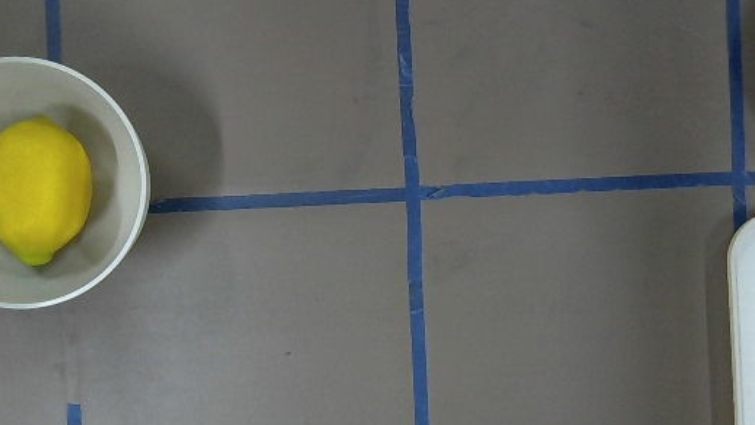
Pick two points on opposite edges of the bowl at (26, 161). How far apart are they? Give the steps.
True size ≈ 14.9 cm
Endpoints: (26, 59), (26, 307)
Size in pixels = 307 - 59 = 248 px
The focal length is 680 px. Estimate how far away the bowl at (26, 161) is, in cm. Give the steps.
Distance = focal length * true size / size in pixels = 680 * 14.9 / 248 = 40.9 cm
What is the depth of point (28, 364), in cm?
47.9
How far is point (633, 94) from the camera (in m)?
0.487
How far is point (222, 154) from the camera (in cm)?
47.9
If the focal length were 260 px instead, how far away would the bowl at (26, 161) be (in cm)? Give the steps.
Distance = focal length * true size / size in pixels = 260 * 14.9 / 248 = 15.6 cm
